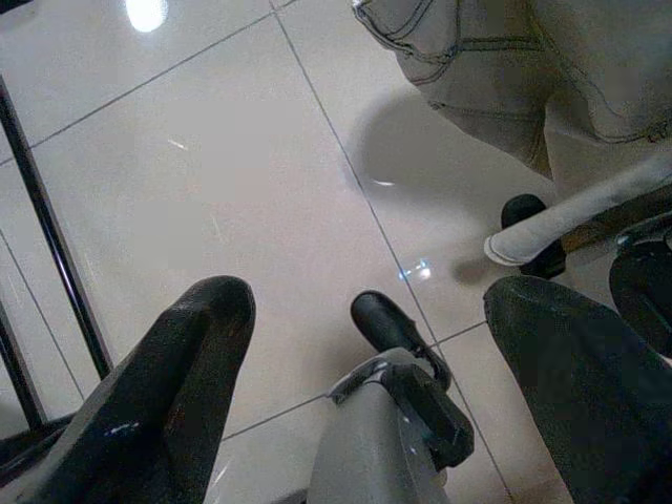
**Question:** For this image, determine the depth of point x=595, y=320.
**Answer:** 71 millimeters

**Question:** In this image, which is closer: point x=630, y=355 or point x=55, y=89?
**Answer:** point x=630, y=355

**Question:** In three-dimensional space, how far apart are point x=595, y=320 and point x=90, y=203?
**Answer:** 768 millimeters

**Question:** Please report the distance between the lens and point x=90, y=203.
**Answer:** 689 millimeters

**Question:** Depth-wise, point x=609, y=336 or point x=38, y=270: which comes first?
**Answer:** point x=609, y=336

**Question:** Looking at this photo, what's the depth of point x=145, y=110?
**Answer:** 675 millimeters

**Question:** Quick check: how far is point x=609, y=336 from point x=630, y=355?
**Answer:** 4 millimeters

